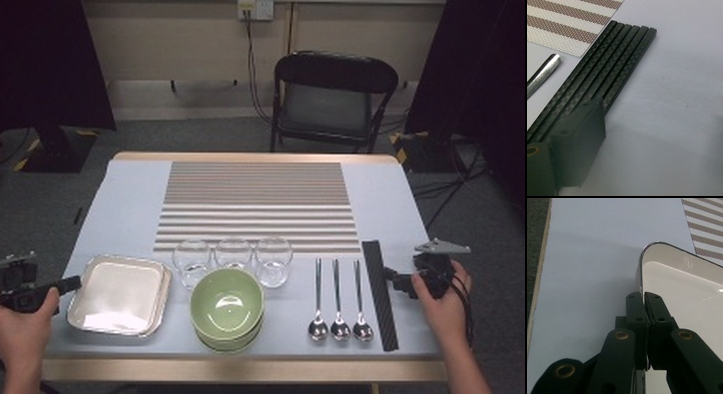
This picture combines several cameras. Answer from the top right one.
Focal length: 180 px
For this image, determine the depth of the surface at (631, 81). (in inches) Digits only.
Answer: 4.9
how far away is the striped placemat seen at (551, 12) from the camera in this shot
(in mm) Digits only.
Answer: 169
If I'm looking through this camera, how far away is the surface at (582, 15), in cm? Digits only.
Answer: 16.3
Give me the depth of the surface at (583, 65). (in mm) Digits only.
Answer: 129
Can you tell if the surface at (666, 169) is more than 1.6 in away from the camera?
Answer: yep
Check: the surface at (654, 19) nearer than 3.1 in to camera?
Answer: nope
